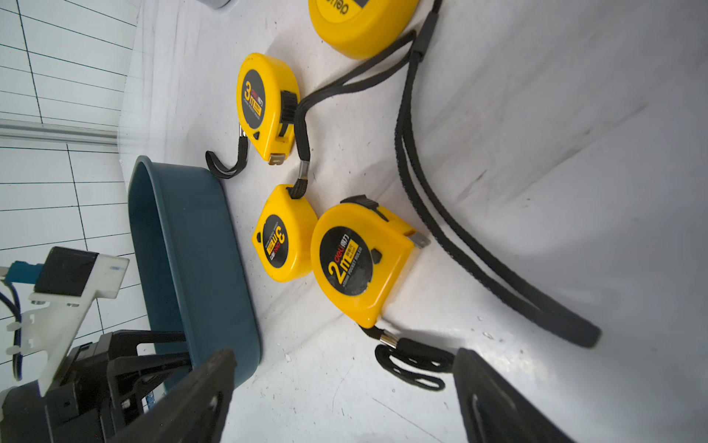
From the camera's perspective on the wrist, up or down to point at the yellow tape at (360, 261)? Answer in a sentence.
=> For pointing at the yellow tape at (360, 261), the required shift in the wrist image is up.
